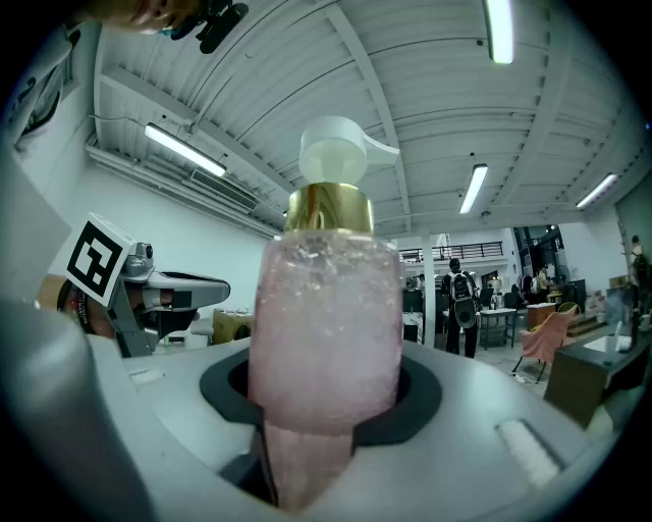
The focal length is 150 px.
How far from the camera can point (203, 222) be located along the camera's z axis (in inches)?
96.09

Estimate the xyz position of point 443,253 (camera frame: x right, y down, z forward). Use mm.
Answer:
(5642, -211, 6256)

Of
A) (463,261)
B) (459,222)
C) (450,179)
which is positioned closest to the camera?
(450,179)

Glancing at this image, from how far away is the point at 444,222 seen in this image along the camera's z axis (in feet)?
9.833

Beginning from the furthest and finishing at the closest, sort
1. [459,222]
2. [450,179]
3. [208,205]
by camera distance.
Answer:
[459,222] → [208,205] → [450,179]

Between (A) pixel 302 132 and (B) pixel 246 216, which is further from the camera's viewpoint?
(B) pixel 246 216

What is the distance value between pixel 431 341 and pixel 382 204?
2.946 m

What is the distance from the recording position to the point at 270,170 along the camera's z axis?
1952 millimetres

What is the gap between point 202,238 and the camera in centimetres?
242.5

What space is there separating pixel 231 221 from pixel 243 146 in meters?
1.724

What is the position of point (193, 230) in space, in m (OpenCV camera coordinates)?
(-2.408, -0.490, 2.277)

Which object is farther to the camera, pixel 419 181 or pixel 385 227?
pixel 385 227

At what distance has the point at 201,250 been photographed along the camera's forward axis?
2.408 meters

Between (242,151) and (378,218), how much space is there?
110.85 inches

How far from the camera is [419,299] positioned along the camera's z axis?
3127mm

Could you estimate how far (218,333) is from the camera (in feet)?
7.451

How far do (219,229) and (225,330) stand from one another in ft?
6.340

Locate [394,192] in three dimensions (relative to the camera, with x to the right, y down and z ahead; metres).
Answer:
(1.177, -1.109, 2.353)

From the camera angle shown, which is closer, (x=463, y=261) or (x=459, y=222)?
(x=459, y=222)

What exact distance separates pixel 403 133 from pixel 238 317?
134.25 inches

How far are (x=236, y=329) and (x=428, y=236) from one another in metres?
4.286

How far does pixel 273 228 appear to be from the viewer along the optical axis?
3.454 metres

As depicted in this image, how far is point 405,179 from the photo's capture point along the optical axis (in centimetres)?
202.9
